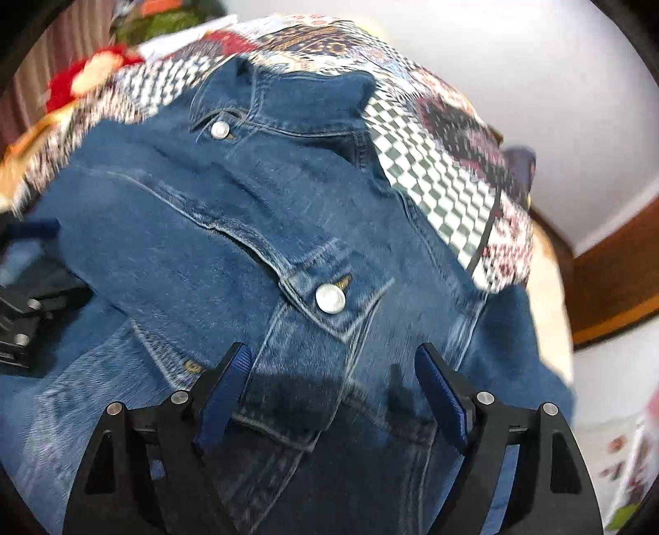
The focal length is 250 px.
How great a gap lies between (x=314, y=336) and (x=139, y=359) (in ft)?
0.33

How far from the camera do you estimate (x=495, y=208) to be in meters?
0.26

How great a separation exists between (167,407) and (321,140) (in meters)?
0.21

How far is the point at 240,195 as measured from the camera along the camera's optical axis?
166 millimetres

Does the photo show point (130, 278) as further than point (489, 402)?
Yes

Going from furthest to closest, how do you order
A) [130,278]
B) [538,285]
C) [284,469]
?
1. [538,285]
2. [130,278]
3. [284,469]

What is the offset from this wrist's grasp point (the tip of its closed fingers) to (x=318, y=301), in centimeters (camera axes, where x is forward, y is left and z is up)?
(0.9, 0.8, 2.4)

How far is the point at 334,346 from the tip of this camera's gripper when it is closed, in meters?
0.005

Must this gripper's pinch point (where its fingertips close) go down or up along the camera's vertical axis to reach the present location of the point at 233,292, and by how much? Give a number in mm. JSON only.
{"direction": "up", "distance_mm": 27}

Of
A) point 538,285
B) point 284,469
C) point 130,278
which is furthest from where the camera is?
point 538,285

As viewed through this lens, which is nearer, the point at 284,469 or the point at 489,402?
the point at 489,402

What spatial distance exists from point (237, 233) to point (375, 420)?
0.14 m

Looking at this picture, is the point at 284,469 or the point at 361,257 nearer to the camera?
the point at 284,469

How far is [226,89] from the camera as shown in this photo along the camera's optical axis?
7.42 inches

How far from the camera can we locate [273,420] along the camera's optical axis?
0.10 metres

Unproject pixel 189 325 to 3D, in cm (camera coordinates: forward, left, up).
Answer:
(12.1, 7.8, -2.6)

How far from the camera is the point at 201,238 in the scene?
0.15 m

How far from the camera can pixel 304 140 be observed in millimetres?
194

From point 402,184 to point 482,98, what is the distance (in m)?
1.33

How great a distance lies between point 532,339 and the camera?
0.12 m

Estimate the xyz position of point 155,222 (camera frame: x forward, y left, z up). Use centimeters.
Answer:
(14.8, 12.8, 4.0)

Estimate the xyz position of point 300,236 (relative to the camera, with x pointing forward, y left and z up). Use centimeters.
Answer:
(16.2, 2.1, 2.7)

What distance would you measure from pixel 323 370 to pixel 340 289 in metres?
0.05

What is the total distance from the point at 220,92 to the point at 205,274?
0.19 meters

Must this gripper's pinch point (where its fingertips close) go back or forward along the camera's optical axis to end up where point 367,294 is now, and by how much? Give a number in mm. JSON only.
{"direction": "forward", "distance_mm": 25}

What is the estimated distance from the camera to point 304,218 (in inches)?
7.00

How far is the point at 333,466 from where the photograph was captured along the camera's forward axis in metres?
0.10
